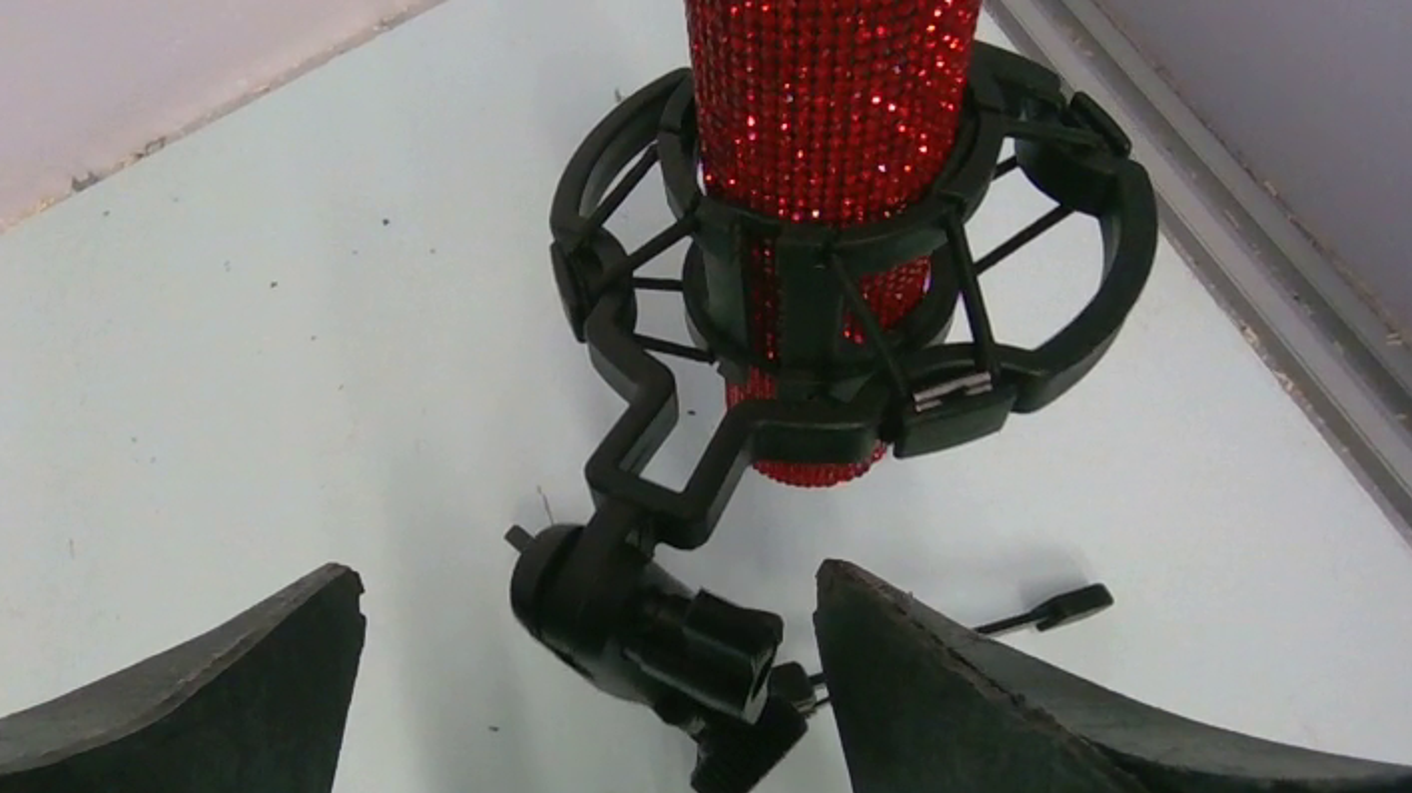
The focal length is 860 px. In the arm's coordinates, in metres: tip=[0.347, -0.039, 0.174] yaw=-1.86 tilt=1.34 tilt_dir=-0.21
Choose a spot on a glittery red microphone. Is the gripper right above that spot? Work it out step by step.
Glittery red microphone: pixel (827, 120)
Spot straight below the gripper: (739, 727)
Error right in the picture ≈ 0.050 m
Error up in the picture ≈ 0.044 m
Picture right, in the arm's axes = (cos(yaw), sin(yaw)) = (cos(-1.86), sin(-1.86)) = (-0.285, -0.958)
Picture up, in the arm's axes = (-sin(yaw), cos(yaw)) = (0.958, -0.285)
Move = error right × picture right + error up × picture up = 0.050 × (-0.285, -0.958) + 0.044 × (0.958, -0.285) = (0.028, -0.060) m
Target = tip + move = (0.347, -0.039) + (0.028, -0.060) = (0.375, -0.099) m
Length of the move = √(0.028² + (-0.060)²) = 0.066 m
Lined up (within 0.02 m)? 0.066 ≥ 0.02, so no
